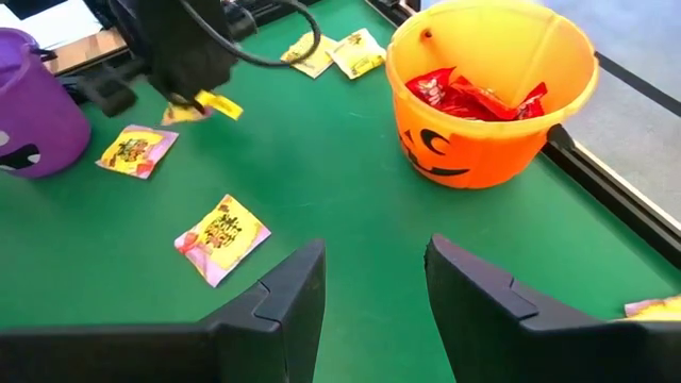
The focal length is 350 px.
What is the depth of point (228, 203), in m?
0.410
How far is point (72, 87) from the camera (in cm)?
52.6
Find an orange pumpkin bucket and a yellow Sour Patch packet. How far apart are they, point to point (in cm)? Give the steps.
Orange pumpkin bucket: pixel (512, 44), depth ≈ 36.3 cm
Yellow Sour Patch packet: pixel (211, 100), depth ≈ 39.2 cm
Difference across the image ≈ 33.4 cm
Depth difference = 39.2 - 36.3 = 2.9 cm
Distance = √(difference across the image² + depth difference²) = √(33.4² + 2.9²) = 33.5 cm
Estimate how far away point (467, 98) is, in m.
0.384
